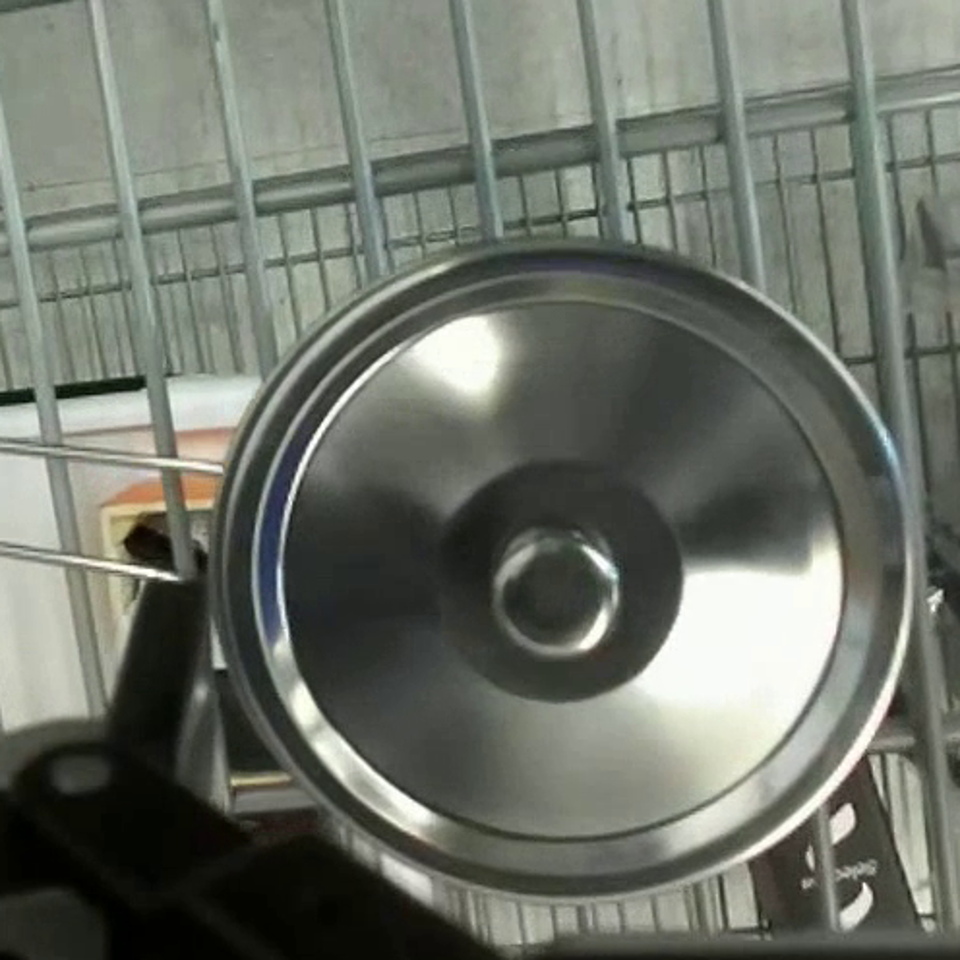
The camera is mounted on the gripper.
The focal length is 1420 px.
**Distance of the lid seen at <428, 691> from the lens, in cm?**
22.9cm.

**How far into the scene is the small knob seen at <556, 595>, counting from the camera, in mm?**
224mm.

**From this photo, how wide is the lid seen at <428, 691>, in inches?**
4.3in.

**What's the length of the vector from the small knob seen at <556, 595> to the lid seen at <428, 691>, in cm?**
2.6cm.

